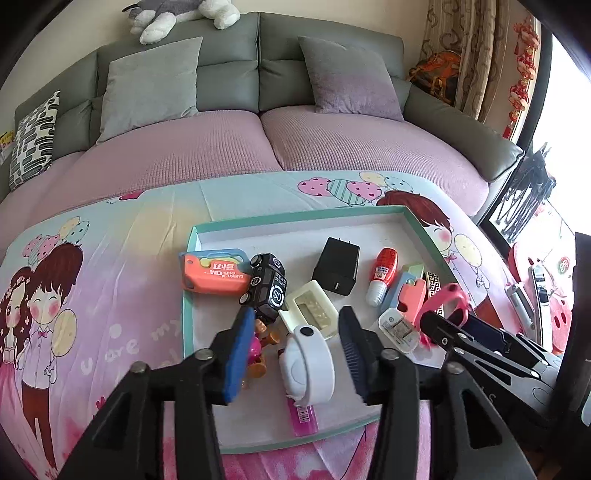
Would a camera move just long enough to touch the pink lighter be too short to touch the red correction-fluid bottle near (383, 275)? yes
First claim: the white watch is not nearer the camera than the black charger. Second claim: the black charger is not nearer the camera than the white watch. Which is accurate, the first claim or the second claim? the second claim
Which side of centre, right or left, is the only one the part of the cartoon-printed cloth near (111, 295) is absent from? right
